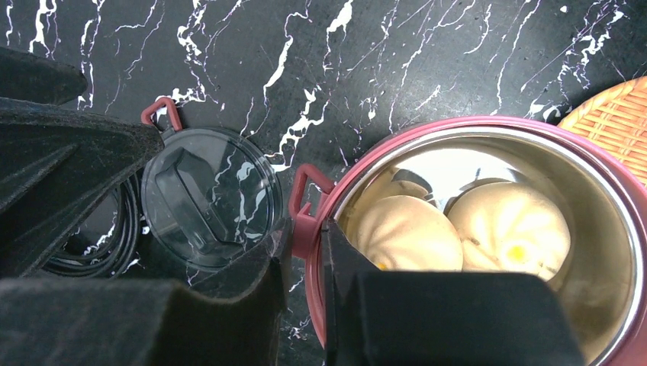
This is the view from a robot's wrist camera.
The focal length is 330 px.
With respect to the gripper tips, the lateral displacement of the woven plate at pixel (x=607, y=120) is 21.9 centimetres right.
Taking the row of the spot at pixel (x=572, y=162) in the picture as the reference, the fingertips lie below it.
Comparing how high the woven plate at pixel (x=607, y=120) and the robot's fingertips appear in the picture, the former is higher.
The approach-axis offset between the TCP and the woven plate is 10.7 centimetres.
